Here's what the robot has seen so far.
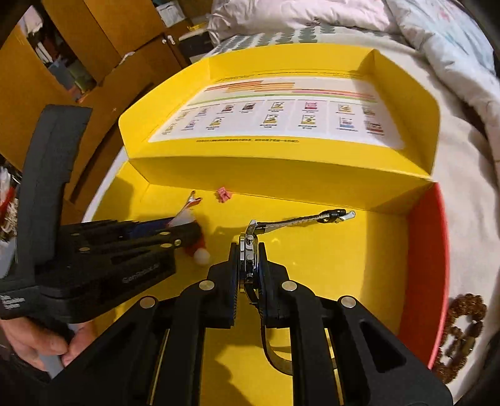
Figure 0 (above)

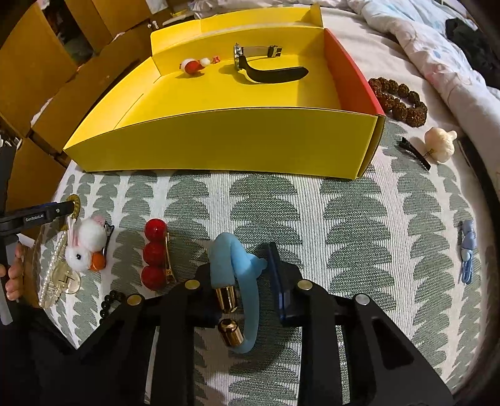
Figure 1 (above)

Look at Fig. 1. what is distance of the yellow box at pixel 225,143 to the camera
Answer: 12 centimeters
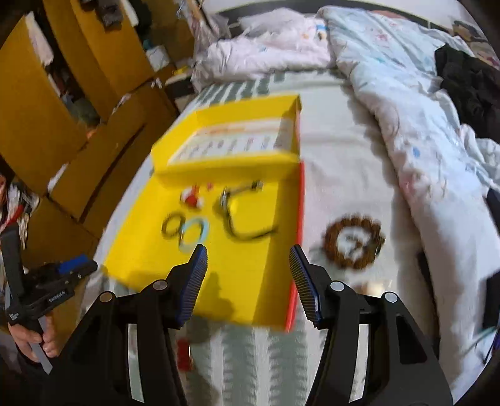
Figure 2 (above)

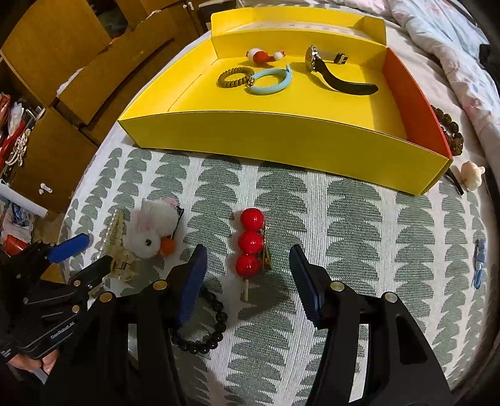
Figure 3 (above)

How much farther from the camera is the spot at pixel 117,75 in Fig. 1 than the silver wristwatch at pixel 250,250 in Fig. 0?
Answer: 62 centimeters
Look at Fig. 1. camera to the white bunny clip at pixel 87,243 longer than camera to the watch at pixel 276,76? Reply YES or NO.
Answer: NO
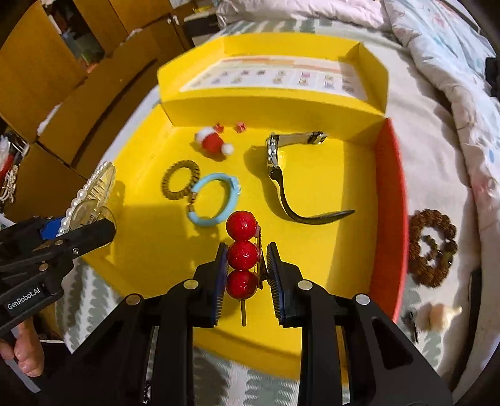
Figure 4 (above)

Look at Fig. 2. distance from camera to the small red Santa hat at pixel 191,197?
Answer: 36 centimeters
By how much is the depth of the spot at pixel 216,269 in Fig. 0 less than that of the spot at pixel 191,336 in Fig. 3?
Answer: 5 centimeters
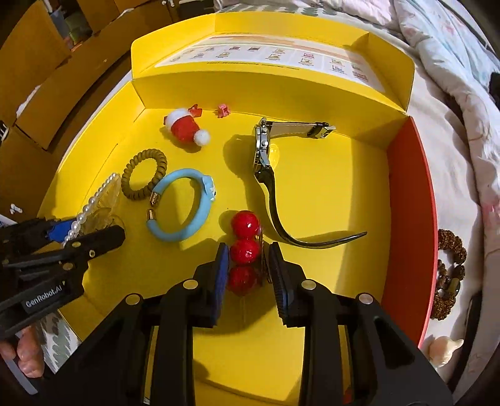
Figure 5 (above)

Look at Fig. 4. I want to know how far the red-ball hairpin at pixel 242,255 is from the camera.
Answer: 11 centimeters
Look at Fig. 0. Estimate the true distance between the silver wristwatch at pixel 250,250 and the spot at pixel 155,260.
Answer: 5 centimeters
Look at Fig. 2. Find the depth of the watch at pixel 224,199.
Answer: 31 centimeters
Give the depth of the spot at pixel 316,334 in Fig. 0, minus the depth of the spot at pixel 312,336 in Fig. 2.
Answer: -14 centimeters
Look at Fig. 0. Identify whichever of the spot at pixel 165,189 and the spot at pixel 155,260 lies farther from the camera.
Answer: the spot at pixel 165,189
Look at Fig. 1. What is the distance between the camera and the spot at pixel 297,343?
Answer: 9 centimeters
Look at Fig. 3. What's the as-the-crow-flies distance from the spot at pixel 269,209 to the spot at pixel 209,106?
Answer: 16 centimeters
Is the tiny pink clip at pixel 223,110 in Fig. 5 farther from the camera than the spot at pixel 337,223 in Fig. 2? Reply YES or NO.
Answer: NO
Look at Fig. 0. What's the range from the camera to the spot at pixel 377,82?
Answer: 20 centimeters
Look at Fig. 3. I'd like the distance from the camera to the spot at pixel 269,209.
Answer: 16 centimeters
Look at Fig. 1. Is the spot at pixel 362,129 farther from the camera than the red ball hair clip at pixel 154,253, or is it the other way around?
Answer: the red ball hair clip at pixel 154,253
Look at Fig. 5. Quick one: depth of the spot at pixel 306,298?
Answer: 7 centimeters
